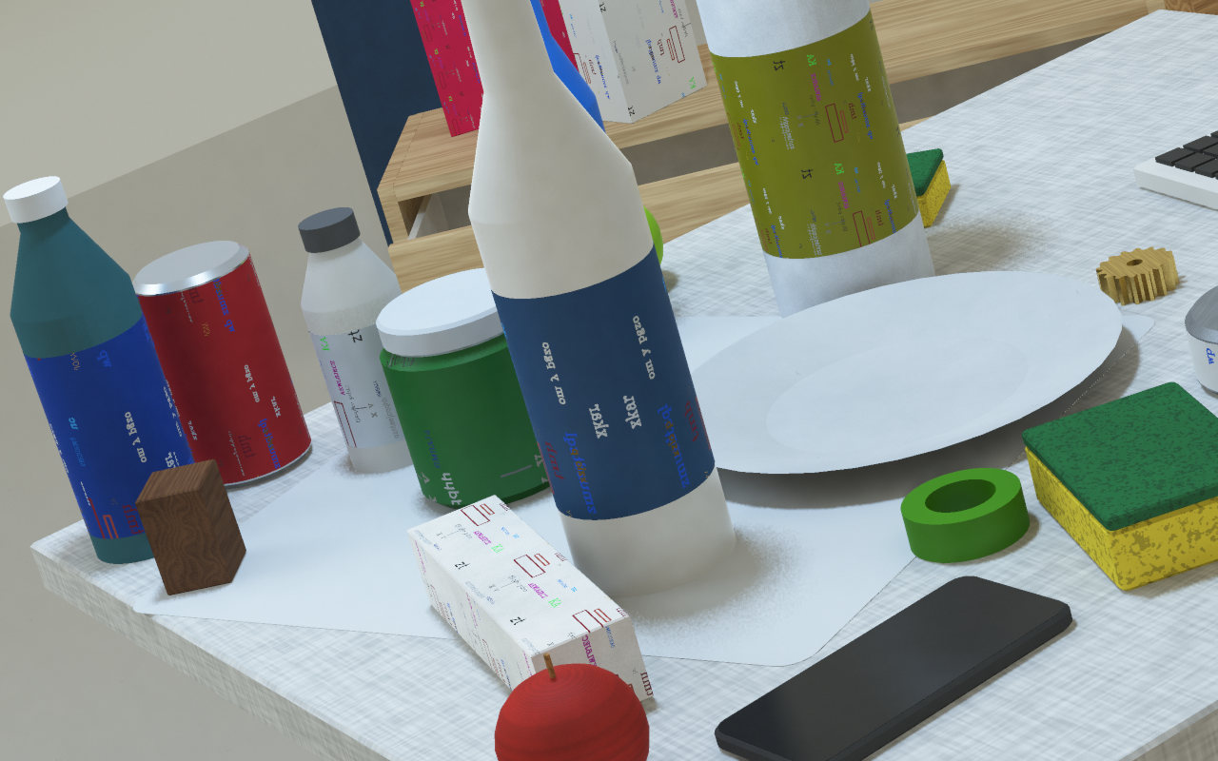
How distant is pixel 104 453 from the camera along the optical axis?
156.9 cm

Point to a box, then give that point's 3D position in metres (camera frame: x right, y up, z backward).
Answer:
(521,597), at (-0.038, -0.094, -1.320)

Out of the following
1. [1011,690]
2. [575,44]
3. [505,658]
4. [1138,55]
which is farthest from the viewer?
[575,44]

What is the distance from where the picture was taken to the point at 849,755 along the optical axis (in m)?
1.186

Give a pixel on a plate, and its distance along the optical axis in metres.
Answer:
[901,370], 1.541 metres

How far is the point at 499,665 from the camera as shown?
52.59 inches

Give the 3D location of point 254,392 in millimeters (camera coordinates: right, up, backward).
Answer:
(-190, -6, -1633)

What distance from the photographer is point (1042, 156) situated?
1803 millimetres

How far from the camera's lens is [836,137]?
5.239 ft

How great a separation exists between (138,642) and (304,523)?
0.104 meters

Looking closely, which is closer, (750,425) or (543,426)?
(543,426)

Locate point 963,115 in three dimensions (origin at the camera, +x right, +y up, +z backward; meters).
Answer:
(0.223, 0.167, -1.916)

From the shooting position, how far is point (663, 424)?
1363mm

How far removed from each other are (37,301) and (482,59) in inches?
13.33

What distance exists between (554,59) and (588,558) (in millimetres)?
355

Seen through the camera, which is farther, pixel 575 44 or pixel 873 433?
pixel 575 44

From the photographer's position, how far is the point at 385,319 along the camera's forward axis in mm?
1526

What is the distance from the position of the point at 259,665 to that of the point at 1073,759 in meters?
0.440

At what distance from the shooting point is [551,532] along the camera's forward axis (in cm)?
148.1
